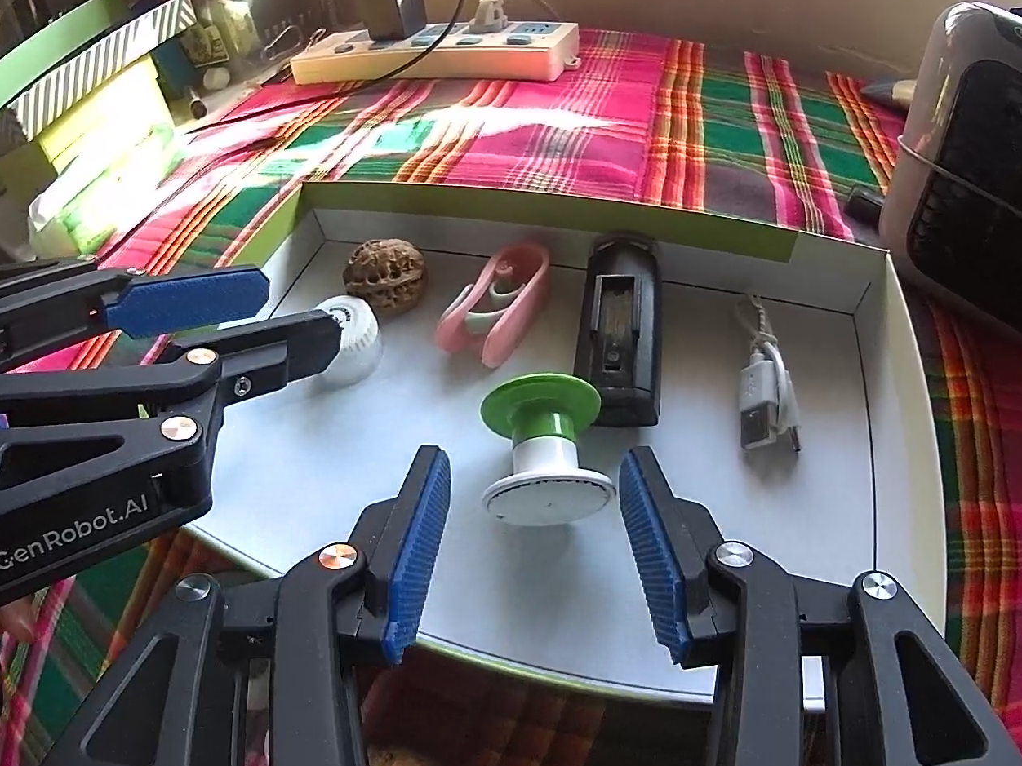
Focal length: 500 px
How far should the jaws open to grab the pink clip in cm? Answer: 2.4
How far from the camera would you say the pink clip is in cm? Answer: 17.8
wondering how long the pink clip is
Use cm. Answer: 4.4
